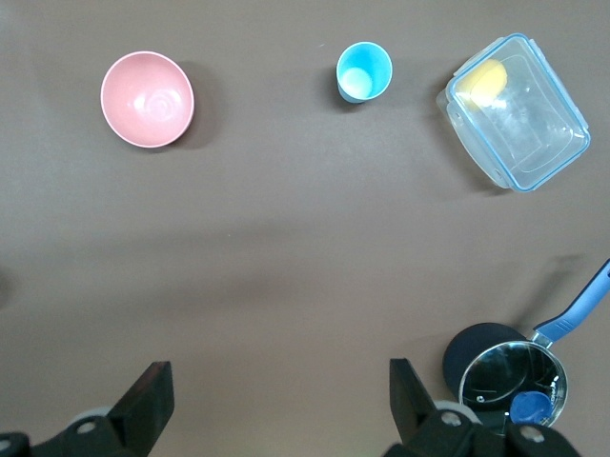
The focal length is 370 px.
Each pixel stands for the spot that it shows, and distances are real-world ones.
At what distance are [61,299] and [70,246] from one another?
0.317 feet

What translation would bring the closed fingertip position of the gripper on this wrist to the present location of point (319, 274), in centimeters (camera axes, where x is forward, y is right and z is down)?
(46.3, 3.2, 1.6)

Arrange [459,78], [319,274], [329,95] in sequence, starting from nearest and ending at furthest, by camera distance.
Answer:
[459,78] < [329,95] < [319,274]

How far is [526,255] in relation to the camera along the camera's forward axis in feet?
2.053

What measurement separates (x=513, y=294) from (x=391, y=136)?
0.347 metres

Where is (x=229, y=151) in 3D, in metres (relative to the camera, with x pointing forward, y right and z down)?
(0.595, -0.126, -0.126)

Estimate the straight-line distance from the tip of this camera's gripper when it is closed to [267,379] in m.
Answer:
0.537

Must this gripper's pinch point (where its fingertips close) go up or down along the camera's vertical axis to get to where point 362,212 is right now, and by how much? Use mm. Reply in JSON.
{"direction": "up", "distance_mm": 88}

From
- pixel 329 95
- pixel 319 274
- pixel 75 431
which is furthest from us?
pixel 319 274

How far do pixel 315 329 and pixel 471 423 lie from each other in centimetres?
55.3

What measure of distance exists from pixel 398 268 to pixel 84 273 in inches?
21.05

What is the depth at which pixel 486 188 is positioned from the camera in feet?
1.993

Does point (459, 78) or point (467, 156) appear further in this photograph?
point (467, 156)

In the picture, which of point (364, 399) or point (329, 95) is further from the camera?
point (364, 399)

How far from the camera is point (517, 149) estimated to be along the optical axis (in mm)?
548

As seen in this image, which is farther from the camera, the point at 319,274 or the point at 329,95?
the point at 319,274

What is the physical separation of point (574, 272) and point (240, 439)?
2.175ft

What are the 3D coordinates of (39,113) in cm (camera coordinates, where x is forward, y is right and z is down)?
(58.2, -42.7, -18.6)

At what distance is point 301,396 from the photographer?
661mm

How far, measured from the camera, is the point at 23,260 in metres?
0.617

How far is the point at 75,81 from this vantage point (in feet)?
1.887

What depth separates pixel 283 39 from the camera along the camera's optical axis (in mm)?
569

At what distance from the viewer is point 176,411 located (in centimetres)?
66.3

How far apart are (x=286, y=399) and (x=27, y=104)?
654 mm

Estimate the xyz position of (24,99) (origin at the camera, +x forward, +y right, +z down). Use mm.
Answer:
(578, -448, -207)

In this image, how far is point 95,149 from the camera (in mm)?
592

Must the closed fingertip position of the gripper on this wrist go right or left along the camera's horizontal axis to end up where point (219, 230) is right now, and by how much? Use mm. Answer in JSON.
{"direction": "left", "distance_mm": 135}
